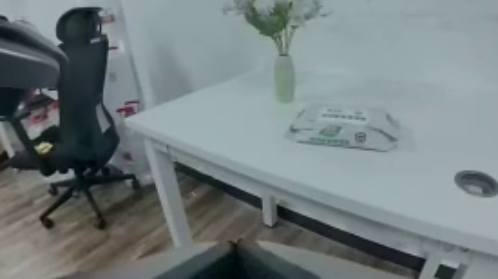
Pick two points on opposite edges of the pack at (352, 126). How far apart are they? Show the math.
Physical size ≈ 21.2 cm
Endpoints: (291, 121), (399, 131)
Size in the image = √((399 − 291)² + (131 − 121)²) = 108 px
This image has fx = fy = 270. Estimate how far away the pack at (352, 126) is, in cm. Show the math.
Distance from the camera = focal length × physical size / size in the image = 270 × 21.2 / 108 = 53.0 cm
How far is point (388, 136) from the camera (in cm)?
46.9
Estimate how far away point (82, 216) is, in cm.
164.9
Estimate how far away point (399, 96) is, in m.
0.727
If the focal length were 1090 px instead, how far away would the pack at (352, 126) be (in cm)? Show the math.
Distance from the camera = focal length × physical size / size in the image = 1090 × 21.2 / 108 = 214.0 cm
